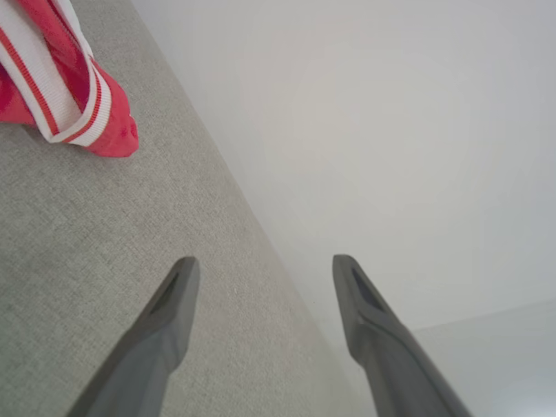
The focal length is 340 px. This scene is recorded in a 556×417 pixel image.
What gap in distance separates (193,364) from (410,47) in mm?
464

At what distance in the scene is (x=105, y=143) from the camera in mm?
173

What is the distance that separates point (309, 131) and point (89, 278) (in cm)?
43.4

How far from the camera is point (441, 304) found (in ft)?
2.434

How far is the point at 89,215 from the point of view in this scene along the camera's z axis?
178 millimetres

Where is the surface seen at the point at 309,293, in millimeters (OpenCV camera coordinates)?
(68, 189, 751)

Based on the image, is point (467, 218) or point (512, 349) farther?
point (512, 349)

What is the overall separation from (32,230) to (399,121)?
0.496m

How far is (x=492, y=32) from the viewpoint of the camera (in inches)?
17.26

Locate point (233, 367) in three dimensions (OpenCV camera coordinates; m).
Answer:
(-0.034, 0.120, 0.251)

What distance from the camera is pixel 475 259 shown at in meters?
0.660

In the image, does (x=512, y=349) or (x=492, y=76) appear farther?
(x=512, y=349)

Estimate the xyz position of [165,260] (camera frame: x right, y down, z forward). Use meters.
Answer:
(-0.074, 0.035, 0.220)

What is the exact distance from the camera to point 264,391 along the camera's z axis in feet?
0.917

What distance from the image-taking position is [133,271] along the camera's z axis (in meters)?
0.192

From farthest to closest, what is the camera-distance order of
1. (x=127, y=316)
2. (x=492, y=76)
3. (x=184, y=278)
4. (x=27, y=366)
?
(x=492, y=76)
(x=127, y=316)
(x=27, y=366)
(x=184, y=278)

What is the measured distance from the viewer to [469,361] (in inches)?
33.00

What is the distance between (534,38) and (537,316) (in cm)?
59.2

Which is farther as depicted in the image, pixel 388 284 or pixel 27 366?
pixel 388 284

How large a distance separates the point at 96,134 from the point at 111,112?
1.3cm

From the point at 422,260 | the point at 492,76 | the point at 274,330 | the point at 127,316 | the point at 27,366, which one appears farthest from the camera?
the point at 422,260

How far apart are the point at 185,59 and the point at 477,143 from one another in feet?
1.522

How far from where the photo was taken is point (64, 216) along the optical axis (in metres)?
0.165
